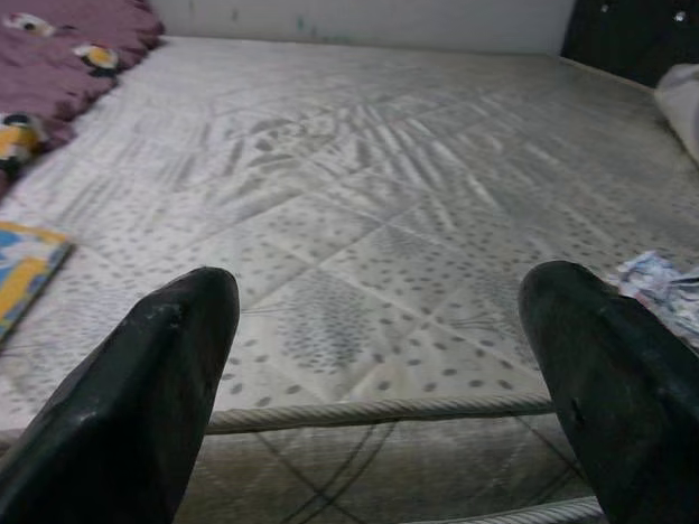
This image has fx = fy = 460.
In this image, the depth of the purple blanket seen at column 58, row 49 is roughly 84.1 cm.
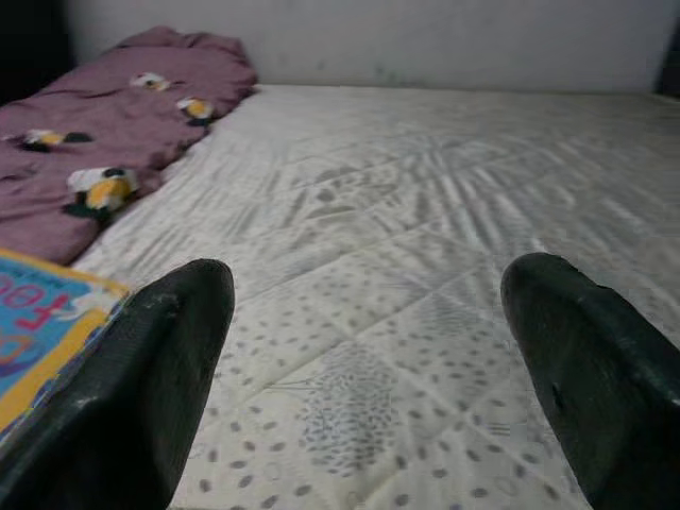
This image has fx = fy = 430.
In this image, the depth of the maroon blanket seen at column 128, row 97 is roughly 96.0 cm.
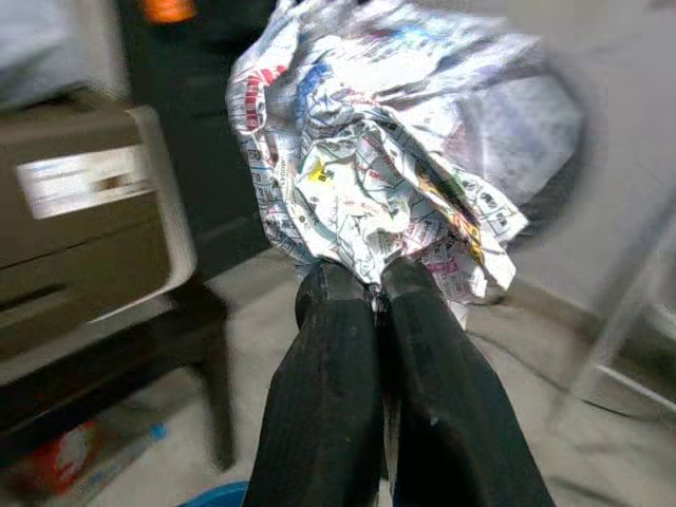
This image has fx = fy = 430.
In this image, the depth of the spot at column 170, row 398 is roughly 95.1 cm.
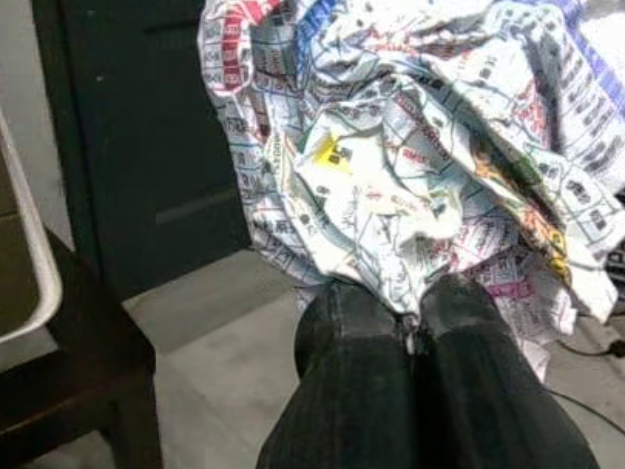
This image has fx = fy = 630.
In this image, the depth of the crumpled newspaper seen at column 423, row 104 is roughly 9.8 cm.
